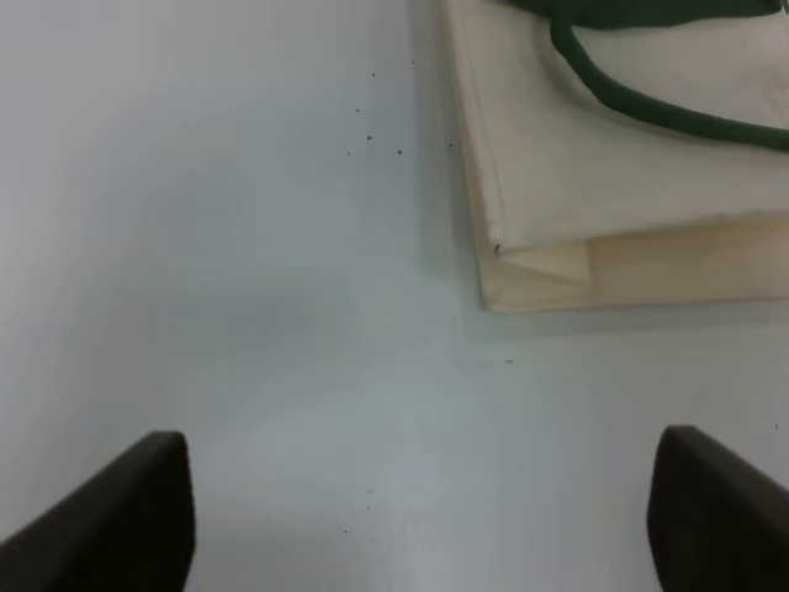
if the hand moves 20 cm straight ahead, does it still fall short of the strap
Yes
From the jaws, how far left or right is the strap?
Right: 12.3 cm
